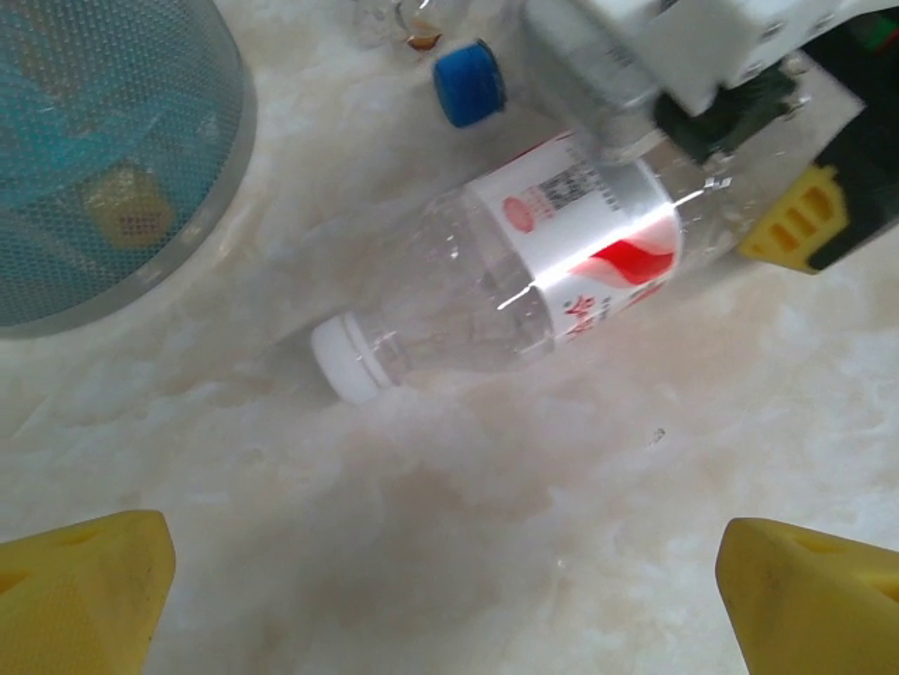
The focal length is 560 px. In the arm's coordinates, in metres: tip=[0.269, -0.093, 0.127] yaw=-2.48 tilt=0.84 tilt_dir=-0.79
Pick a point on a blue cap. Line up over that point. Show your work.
Blue cap: pixel (468, 83)
Where the gripper would land: (484, 554)
Offset right in the picture ≈ 0.000 m
Offset up in the picture ≈ 0.179 m
Picture right, in the arm's axes = (cos(yaw), sin(yaw)) = (cos(-2.48), sin(-2.48)) = (-0.789, -0.614)
Picture up, in the arm's axes = (-sin(yaw), cos(yaw)) = (0.614, -0.789)
Move = offset right × picture right + offset up × picture up = 0.000 × (-0.789, -0.614) + 0.179 × (0.614, -0.789) = (0.110, -0.141) m
Target = tip + move = (0.269, -0.093) + (0.110, -0.141) = (0.379, -0.234) m
Distance to move = √(0.110² + (-0.141)²) = 0.179 m
Lined up already (within 0.02 m)? 0.179 ≥ 0.02, so no
